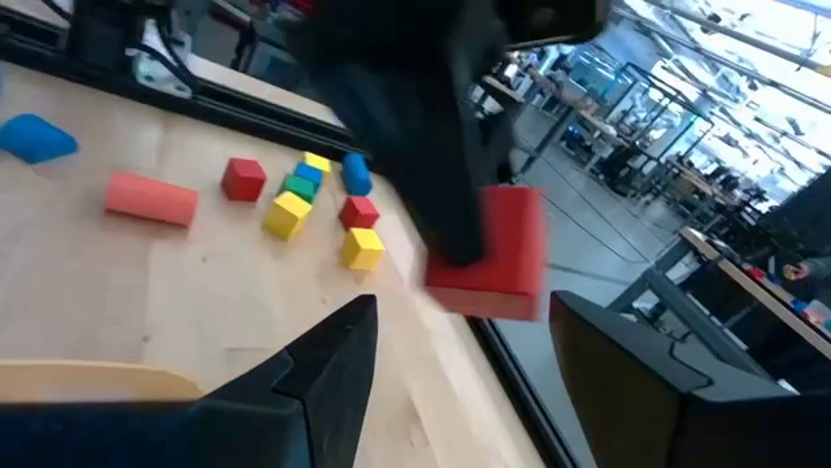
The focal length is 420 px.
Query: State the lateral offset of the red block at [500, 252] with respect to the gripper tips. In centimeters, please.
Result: right: 1.0
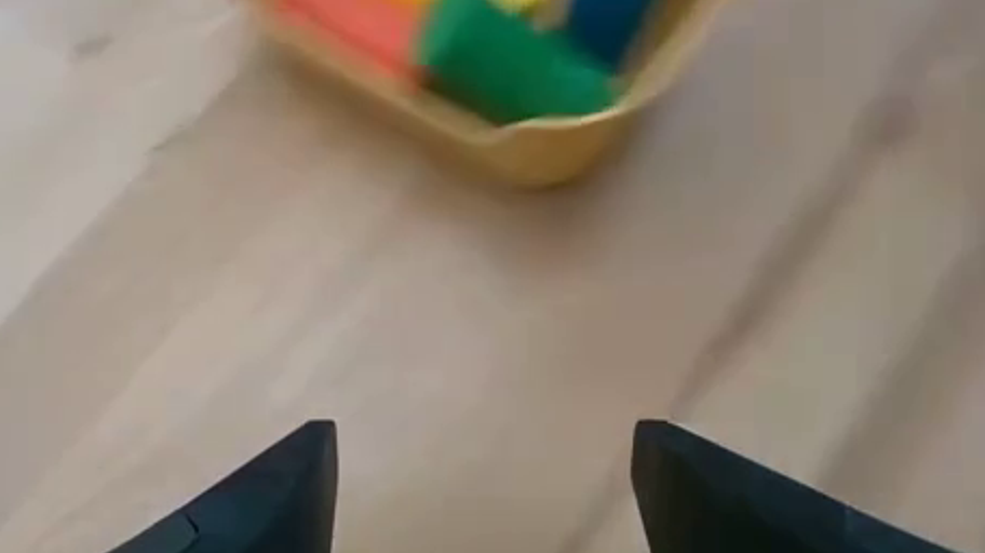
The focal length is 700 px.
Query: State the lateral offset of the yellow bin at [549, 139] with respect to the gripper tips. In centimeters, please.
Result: right: 2.5
